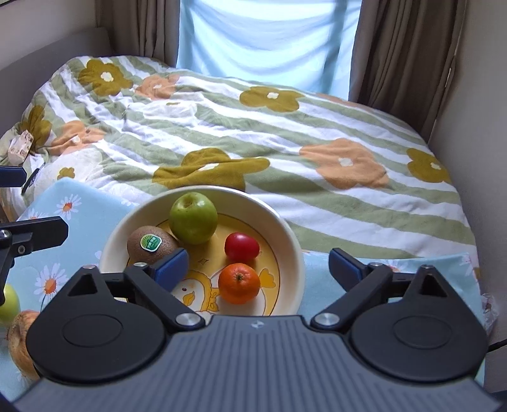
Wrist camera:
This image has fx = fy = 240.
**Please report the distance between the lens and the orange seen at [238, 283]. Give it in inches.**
Around 7.7 in.

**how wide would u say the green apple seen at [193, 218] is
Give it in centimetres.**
That'd be about 5.2 cm.

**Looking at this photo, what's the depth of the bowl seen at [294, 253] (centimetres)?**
22.1 cm from the camera.

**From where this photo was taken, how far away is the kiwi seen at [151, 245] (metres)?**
0.203 m from the camera.

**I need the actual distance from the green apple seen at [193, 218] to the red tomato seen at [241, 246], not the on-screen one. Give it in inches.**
Roughly 2.1 in in a straight line.

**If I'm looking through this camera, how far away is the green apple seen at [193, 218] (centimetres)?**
I'd estimate 22.4 cm.

